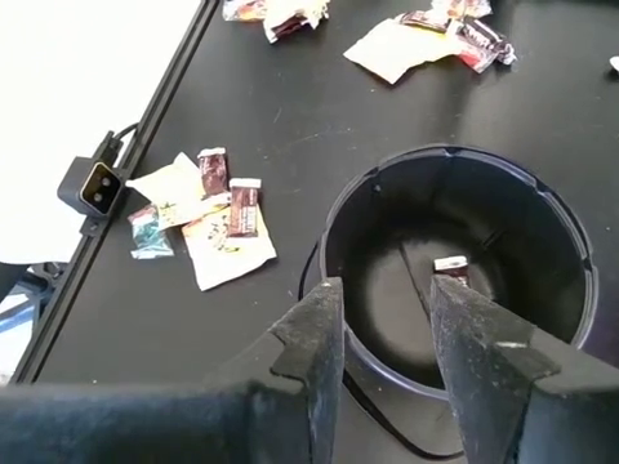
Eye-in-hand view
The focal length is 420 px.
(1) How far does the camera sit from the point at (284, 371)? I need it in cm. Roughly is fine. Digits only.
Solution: 6
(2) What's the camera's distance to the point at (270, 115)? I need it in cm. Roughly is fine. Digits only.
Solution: 48
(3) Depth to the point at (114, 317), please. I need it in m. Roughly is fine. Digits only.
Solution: 0.41
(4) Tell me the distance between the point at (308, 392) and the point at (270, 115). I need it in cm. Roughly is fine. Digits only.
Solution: 45
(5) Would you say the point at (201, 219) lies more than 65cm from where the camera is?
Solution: no
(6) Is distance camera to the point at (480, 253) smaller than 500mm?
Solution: yes
